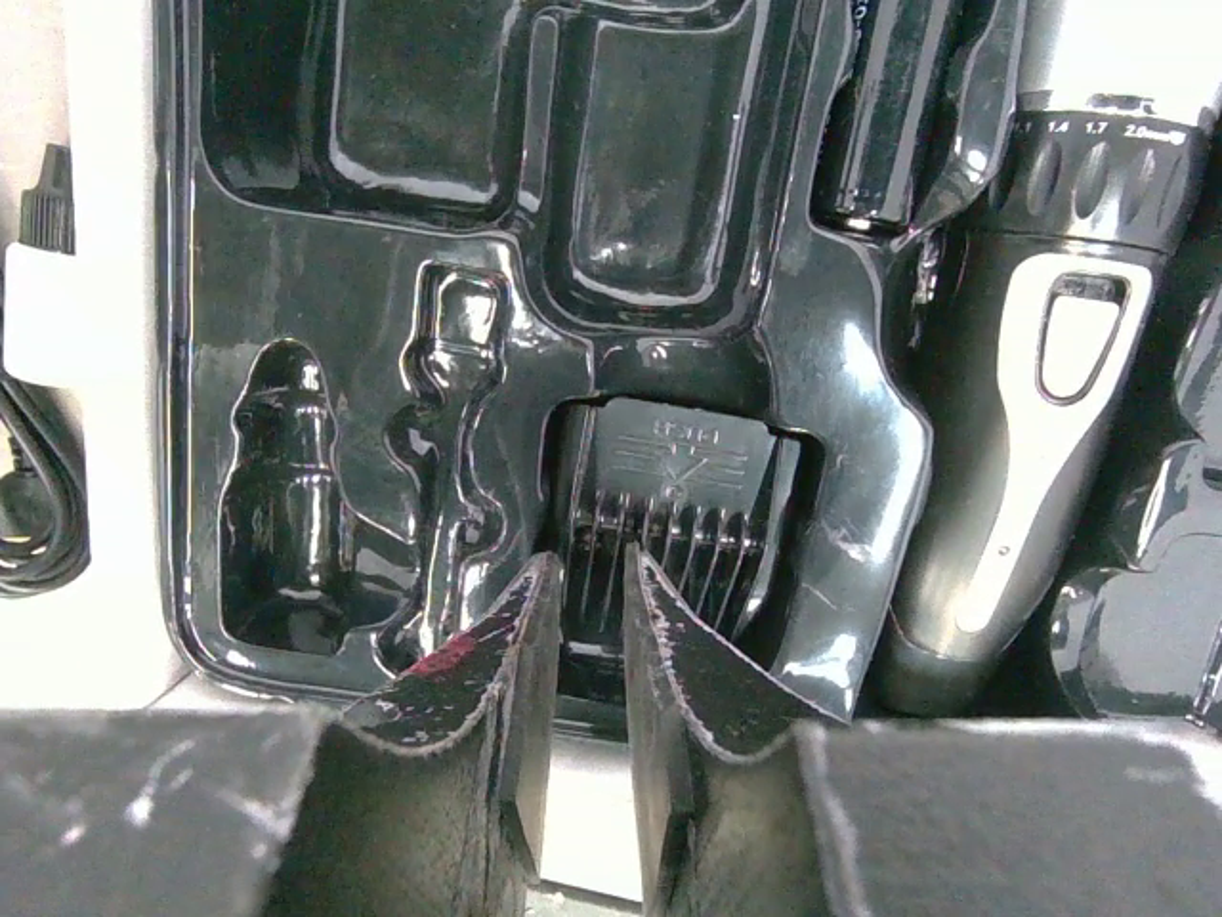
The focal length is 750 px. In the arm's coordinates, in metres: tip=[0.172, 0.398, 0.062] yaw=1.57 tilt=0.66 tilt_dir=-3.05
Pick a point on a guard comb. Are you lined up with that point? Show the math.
Guard comb: pixel (680, 507)
Where the gripper would land, going straight down: (592, 566)
Gap right in the picture ≈ 0.017 m
Gap up in the picture ≈ 0.012 m
Picture right, in the arm's axes = (cos(yaw), sin(yaw)) = (cos(1.57), sin(1.57)) = (0.001, 1.000)
Picture up, in the arm's axes = (-sin(yaw), cos(yaw)) = (-1.000, 0.001)
Move = gap right * picture right + gap up * picture up = 0.017 * (0.001, 1.000) + 0.012 * (-1.000, 0.001) = (-0.012, 0.017) m
Goal = tip + move = (0.172, 0.398) + (-0.012, 0.017) = (0.160, 0.415) m
Length of the move = sqrt((-0.012)^2 + 0.017^2) = 0.021 m
Lined up (within 0.02 m)? 0.021 >= 0.02, so no
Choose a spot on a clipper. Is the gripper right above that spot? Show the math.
Clipper: pixel (1039, 383)
Where the gripper would land, going straight down: (592, 566)
Gap right in the picture ≈ 0.081 m
Gap up in the picture ≈ 0.038 m
Picture right, in the arm's axes = (cos(yaw), sin(yaw)) = (cos(1.57), sin(1.57)) = (0.001, 1.000)
Picture up, in the arm's axes = (-sin(yaw), cos(yaw)) = (-1.000, 0.001)
Move = gap right * picture right + gap up * picture up = 0.081 * (0.001, 1.000) + 0.038 * (-1.000, 0.001) = (-0.038, 0.081) m
Goal = tip + move = (0.172, 0.398) + (-0.038, 0.081) = (0.134, 0.479) m
Length of the move = sqrt((-0.038)^2 + 0.081^2) = 0.089 m
Lined up (within 0.02 m)? 0.089 >= 0.02, so no
